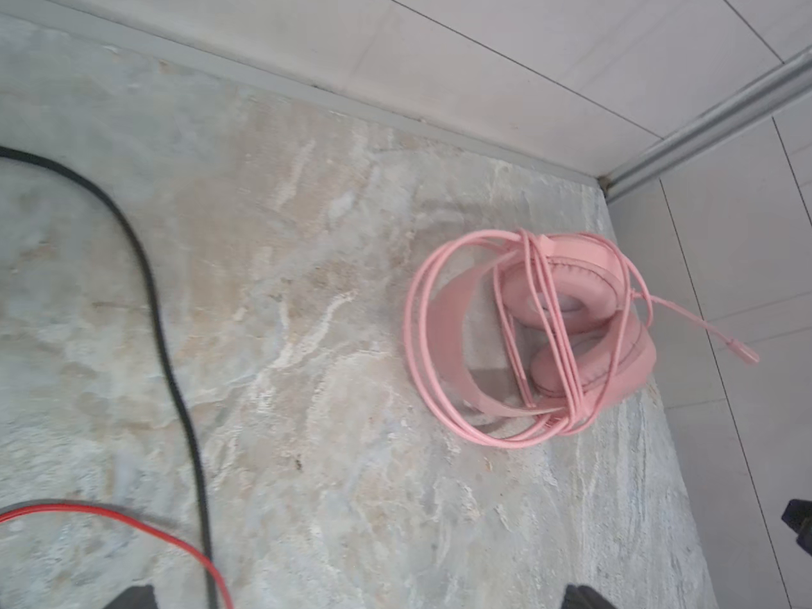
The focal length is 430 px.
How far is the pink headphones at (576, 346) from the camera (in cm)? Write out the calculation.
True span ≈ 14.8 cm
Opposite edges: (533, 235), (601, 409)
Span in the image = √((601 − 533)² + (409 − 235)²) = 187 px
Depth = focal length × true span / span in the image = 430 × 14.8 / 187 = 34.0 cm
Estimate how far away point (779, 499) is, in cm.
52.2
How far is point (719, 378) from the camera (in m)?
0.57
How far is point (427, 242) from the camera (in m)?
0.40
